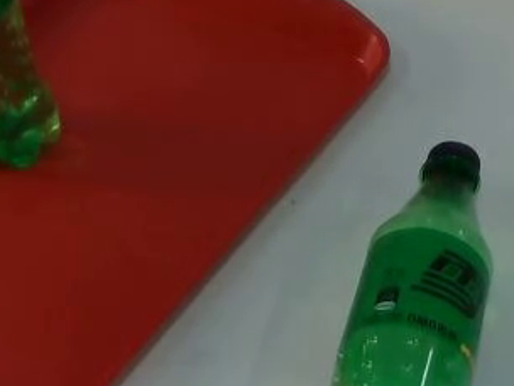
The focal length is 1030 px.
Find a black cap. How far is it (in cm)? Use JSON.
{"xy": [455, 161], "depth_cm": 53.0}
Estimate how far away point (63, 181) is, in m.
0.591
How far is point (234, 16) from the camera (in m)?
0.684
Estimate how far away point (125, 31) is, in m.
0.685
